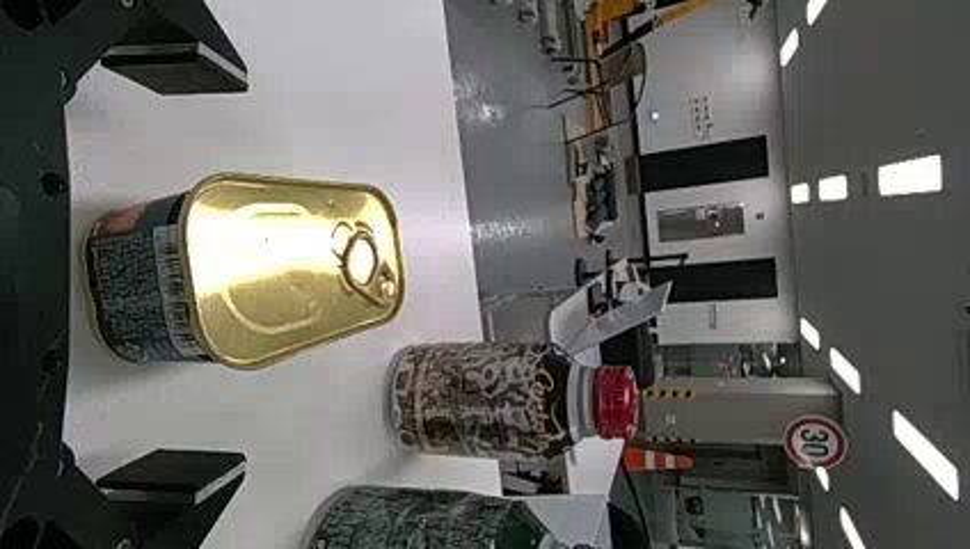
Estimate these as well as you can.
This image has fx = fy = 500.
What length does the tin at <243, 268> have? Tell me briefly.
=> The estimate for the length of the tin at <243, 268> is 107 mm.
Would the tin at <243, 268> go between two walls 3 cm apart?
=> No.
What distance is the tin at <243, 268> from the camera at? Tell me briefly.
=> The camera sees the tin at <243, 268> at a depth of 142 mm.
